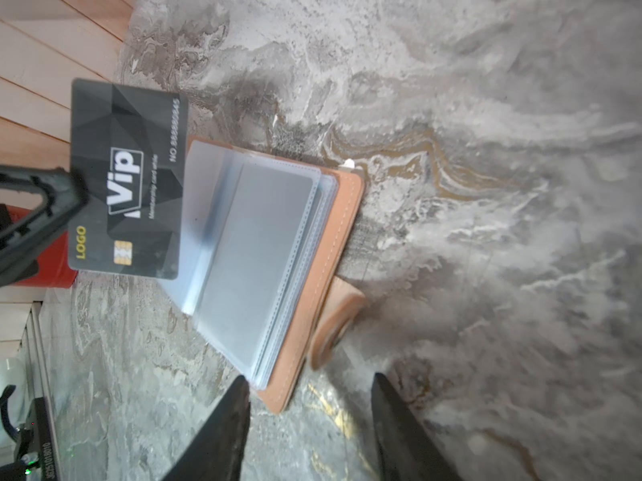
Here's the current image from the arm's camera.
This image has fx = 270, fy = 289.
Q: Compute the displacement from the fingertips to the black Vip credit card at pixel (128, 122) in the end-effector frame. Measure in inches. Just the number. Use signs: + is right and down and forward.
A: -3.3, -3.0, 3.0
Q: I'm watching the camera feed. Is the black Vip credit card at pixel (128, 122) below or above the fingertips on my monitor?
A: above
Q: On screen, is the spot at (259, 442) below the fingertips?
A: yes
